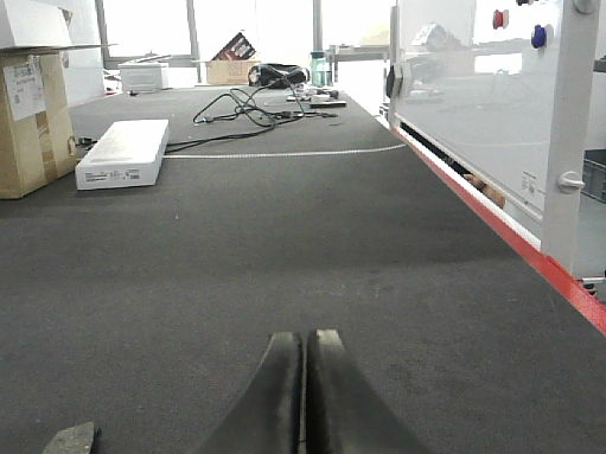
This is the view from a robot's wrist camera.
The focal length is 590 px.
<question>depth of the surface at (330, 275)
Measure in centimeters. Format: JSON</question>
<answer>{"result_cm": 68.4}</answer>
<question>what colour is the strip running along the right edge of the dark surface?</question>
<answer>It's red.</answer>
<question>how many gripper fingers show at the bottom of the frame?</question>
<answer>There are two gripper fingers.</answer>
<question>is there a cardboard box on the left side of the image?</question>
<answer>Yes, there's a cardboard box at the left edge.</answer>
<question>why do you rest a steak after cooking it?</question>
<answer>So it keeps more of its juices.</answer>
<question>Looking at this photo, would you say the surface at (297, 193) is nearer to the camera than the surface at (504, 407)? Format: JSON</question>
<answer>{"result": false}</answer>
<question>Give an estimate of the distance between the surface at (504, 407) and the white panel near (482, 94). Measure in centimeters. Format: JSON</question>
<answer>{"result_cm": 69.3}</answer>
<question>Can you tell how much farther the camera is from the white panel near (482, 94) than from the surface at (254, 366) in centimeters? Format: JSON</question>
<answer>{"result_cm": 50.8}</answer>
